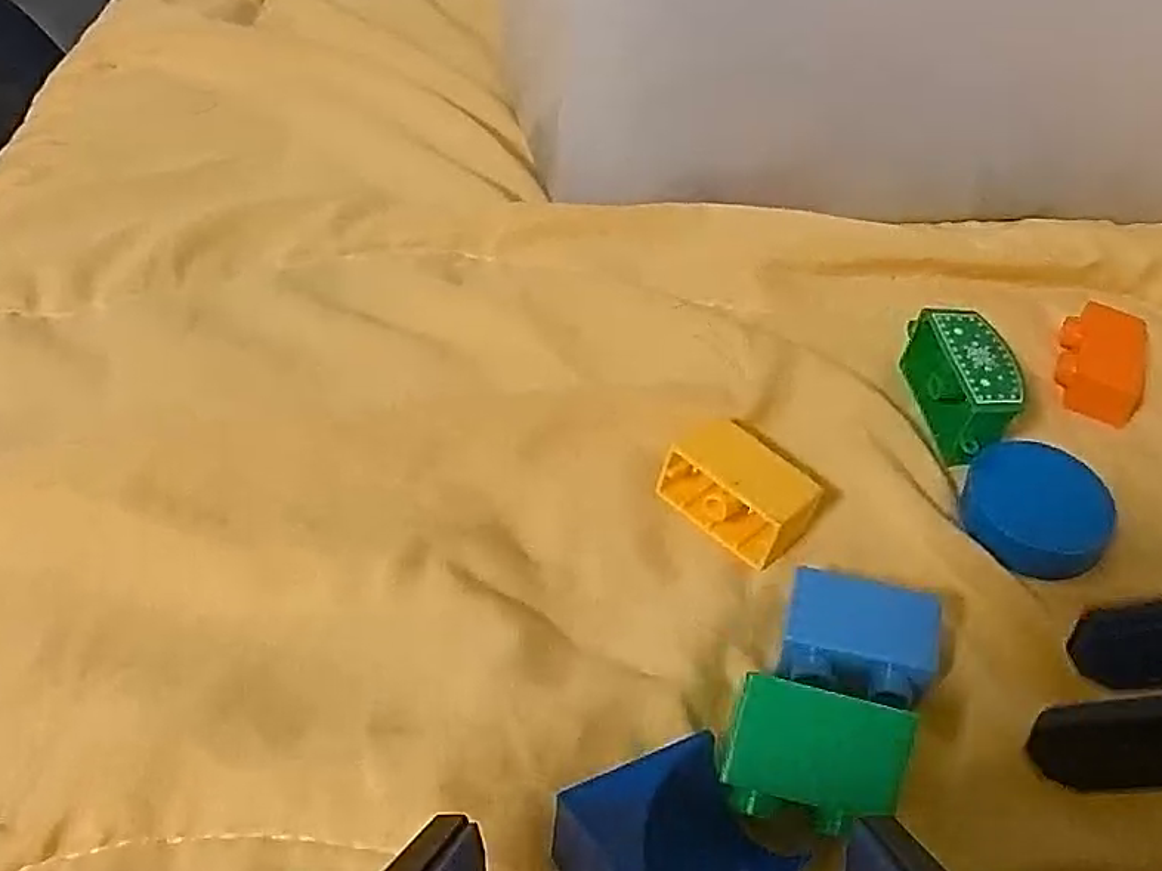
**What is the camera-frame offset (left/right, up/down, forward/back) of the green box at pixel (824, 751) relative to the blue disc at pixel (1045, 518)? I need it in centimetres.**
left 6.2; down 4.3; back 6.6

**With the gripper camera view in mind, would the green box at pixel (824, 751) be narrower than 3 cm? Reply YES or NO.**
YES.

